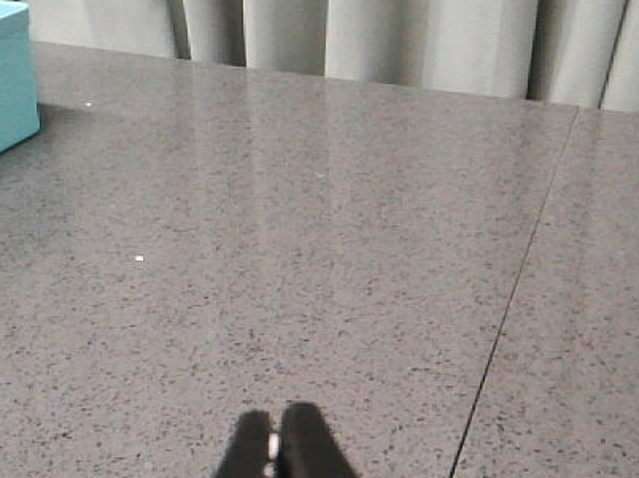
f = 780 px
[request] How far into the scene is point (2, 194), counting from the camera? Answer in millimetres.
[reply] Estimated at 550mm.
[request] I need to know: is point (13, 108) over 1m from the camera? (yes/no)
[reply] no
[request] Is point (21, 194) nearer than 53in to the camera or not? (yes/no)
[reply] yes
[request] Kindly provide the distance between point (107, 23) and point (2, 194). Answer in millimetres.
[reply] The distance is about 334mm.
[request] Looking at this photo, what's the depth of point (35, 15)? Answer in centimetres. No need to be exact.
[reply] I'd estimate 87cm.
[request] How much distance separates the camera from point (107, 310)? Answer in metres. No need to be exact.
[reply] Maybe 0.43m.
